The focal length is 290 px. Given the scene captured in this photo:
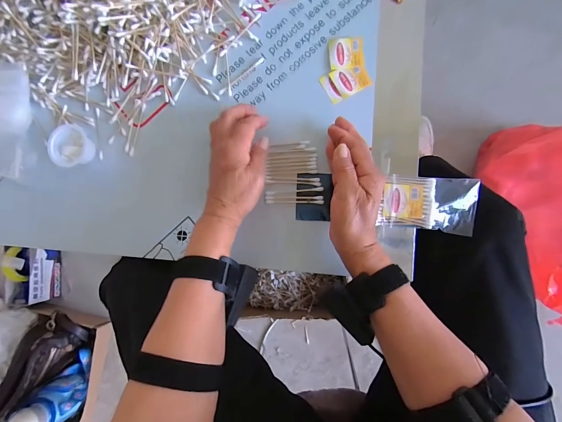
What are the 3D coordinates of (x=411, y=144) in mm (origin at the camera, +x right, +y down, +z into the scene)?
(161, -82, 355)

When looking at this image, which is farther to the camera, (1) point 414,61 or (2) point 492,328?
(1) point 414,61

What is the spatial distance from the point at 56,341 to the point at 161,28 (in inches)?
32.37

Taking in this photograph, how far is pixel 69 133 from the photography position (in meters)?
0.38

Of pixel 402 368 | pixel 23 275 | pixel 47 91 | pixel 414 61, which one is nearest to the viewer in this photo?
pixel 402 368

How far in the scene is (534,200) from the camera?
58.2cm

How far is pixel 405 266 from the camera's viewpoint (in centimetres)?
34.8

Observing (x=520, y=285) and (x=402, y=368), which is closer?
(x=402, y=368)

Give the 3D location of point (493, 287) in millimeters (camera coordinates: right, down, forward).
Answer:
(231, 83, 314)

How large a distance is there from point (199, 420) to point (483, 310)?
30.5 cm

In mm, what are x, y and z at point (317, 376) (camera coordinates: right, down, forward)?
(100, 448, 782)

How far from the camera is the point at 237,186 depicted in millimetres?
300

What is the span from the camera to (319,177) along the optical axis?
36.4 centimetres

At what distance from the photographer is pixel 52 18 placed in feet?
1.27

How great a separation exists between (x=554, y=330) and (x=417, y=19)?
1.01m

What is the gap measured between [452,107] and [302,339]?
78.7 centimetres

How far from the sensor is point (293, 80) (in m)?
0.38

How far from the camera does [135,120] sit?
0.39m

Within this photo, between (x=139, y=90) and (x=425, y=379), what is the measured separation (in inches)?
18.28

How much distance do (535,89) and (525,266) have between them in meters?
0.85

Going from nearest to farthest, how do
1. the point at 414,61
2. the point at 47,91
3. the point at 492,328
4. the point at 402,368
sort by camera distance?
the point at 402,368 < the point at 492,328 < the point at 414,61 < the point at 47,91

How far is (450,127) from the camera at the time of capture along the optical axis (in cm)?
85.0
